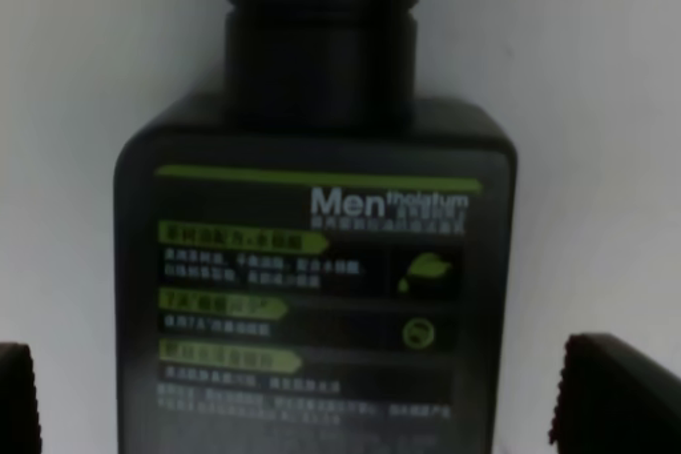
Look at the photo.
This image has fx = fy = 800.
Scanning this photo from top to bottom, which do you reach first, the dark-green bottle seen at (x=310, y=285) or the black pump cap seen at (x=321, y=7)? the black pump cap
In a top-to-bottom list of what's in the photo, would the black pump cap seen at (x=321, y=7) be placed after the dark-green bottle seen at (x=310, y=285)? no
